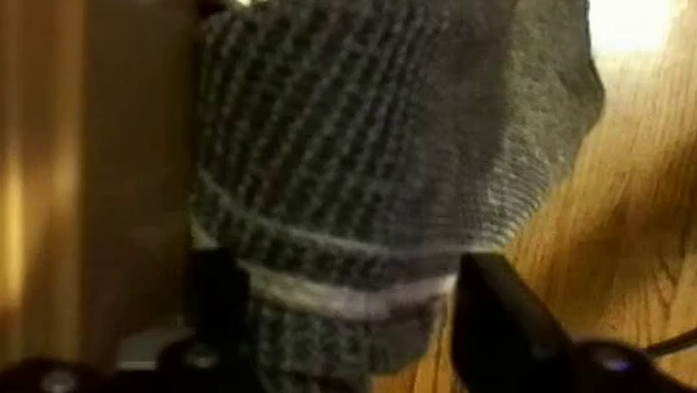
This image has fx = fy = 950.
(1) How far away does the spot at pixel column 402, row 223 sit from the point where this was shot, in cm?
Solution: 17.3 centimetres
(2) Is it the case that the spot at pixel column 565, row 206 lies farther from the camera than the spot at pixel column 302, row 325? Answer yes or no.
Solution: Yes
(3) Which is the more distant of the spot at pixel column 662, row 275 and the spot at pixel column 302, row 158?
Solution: The spot at pixel column 662, row 275
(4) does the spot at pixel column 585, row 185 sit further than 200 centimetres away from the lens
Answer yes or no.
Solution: No
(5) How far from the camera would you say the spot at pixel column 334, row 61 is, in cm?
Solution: 16.7 centimetres
